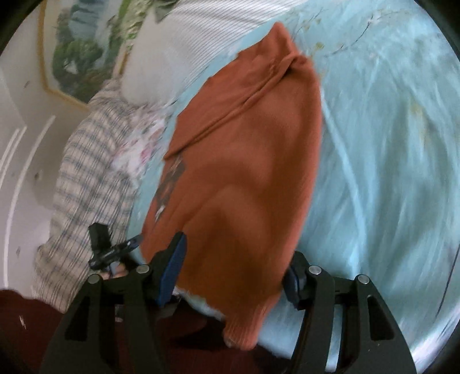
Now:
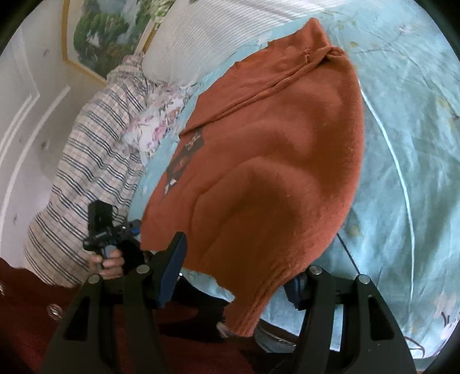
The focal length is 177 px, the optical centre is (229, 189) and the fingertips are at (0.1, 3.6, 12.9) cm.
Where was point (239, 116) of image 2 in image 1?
[214, 137]
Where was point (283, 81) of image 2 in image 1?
[251, 98]
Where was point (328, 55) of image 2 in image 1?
[292, 65]
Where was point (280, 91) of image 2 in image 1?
[249, 109]
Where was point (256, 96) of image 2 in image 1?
[228, 116]
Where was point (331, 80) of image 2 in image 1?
[294, 94]
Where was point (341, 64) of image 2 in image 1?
[304, 75]
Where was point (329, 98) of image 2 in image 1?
[291, 117]
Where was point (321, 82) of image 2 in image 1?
[286, 97]
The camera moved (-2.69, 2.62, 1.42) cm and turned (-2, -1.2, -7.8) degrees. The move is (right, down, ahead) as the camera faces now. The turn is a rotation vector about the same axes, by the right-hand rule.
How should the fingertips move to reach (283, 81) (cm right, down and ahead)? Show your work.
Same point in image 1: (251, 98)
Lens distortion: too large to triangulate
Depth by eye ≈ 23.9 cm
Right of the camera ≈ 8.8 cm
Down from the camera ≈ -17.4 cm
Offset = (right, down, depth) − fingertips = (8.8, -17.4, 23.9) − (0.1, 3.6, 12.9) = (8.7, -21.0, 11.0) cm
Between the fingers? no
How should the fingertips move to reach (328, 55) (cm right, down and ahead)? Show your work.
Same point in image 1: (292, 65)
Lens distortion: too large to triangulate
Depth by eye ≈ 16.5 cm
Right of the camera ≈ 14.0 cm
Down from the camera ≈ -18.9 cm
Offset = (right, down, depth) − fingertips = (14.0, -18.9, 16.5) − (0.1, 3.6, 12.9) = (13.9, -22.5, 3.6) cm
Between the fingers? no
